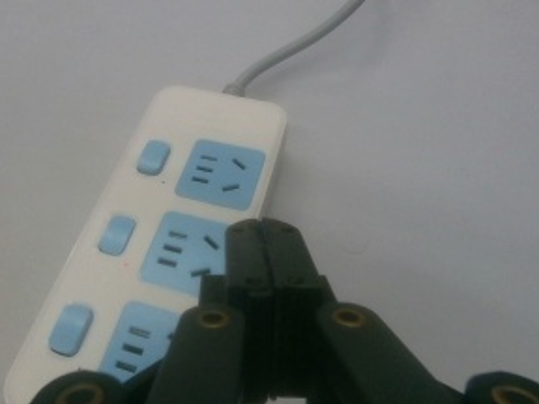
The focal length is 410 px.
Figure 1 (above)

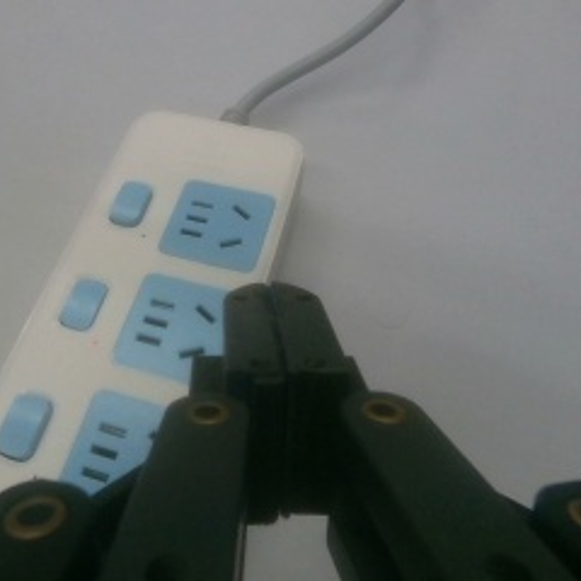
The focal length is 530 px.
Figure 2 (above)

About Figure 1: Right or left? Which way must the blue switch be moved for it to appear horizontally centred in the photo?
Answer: right
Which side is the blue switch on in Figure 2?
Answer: left
